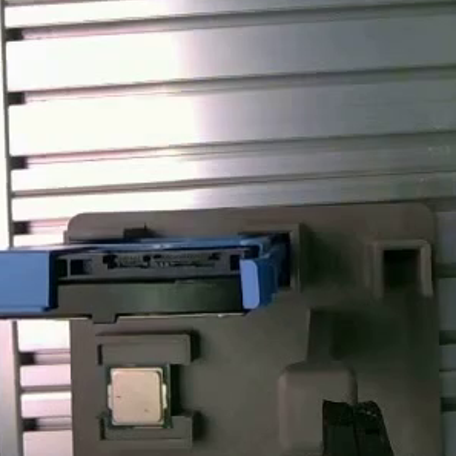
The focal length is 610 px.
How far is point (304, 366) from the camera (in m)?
0.227
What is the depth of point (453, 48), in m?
0.368
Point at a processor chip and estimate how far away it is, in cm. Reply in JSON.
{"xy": [137, 389], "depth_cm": 34.5}
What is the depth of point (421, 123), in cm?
36.7
